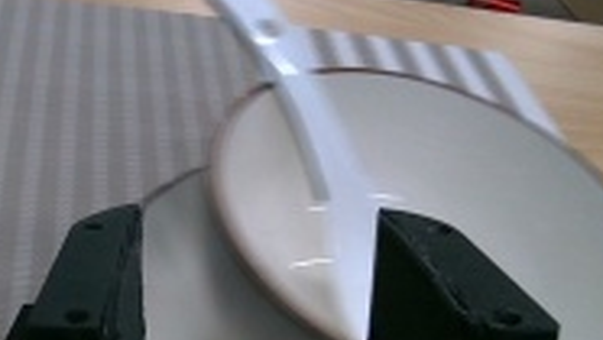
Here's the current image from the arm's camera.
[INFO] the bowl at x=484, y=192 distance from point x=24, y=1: 9.6 inches
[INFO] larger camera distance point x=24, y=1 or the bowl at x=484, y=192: Point x=24, y=1
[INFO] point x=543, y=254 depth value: 8.1 inches
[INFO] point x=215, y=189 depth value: 6.4 inches
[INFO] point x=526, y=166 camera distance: 8.3 inches
